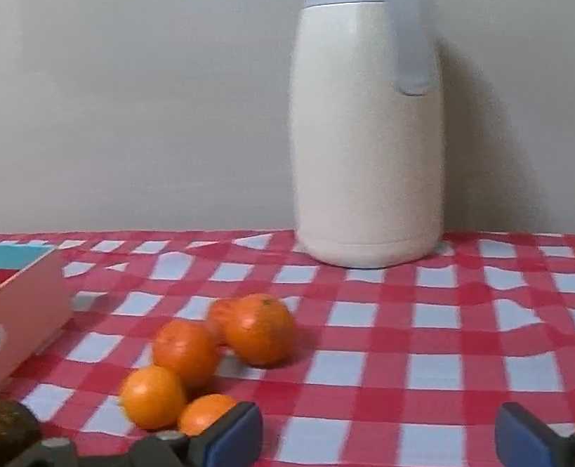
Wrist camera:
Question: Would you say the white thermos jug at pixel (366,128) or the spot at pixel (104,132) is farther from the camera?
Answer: The spot at pixel (104,132)

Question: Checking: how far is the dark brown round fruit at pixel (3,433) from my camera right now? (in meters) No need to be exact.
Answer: 0.22 m

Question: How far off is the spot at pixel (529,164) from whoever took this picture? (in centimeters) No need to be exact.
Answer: 48 cm

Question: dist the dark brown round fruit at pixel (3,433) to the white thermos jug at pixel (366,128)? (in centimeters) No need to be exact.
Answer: 31 cm

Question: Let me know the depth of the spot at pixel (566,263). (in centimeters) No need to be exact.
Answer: 39 cm

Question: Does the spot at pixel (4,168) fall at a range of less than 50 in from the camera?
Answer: Yes

